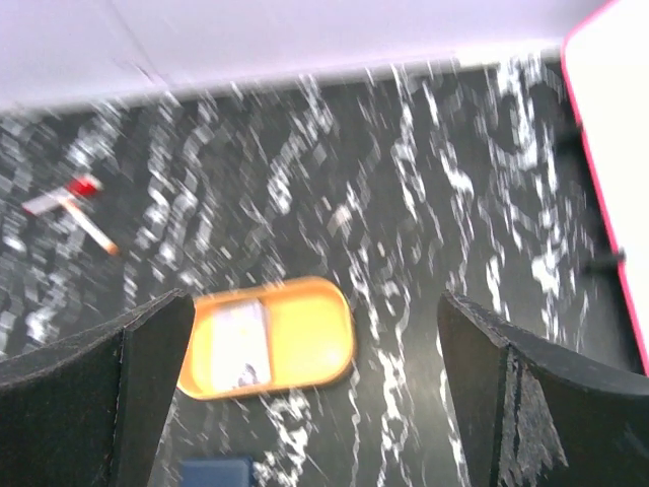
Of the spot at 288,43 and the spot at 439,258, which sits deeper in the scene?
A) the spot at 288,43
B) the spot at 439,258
A
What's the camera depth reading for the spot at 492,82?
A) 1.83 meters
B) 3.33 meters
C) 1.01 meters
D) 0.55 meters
D
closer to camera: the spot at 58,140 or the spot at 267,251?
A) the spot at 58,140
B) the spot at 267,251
B
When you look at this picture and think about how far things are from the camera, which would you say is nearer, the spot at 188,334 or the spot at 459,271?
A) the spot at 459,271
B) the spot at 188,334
B
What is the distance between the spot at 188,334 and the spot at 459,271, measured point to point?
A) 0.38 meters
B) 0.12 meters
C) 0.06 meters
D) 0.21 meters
A
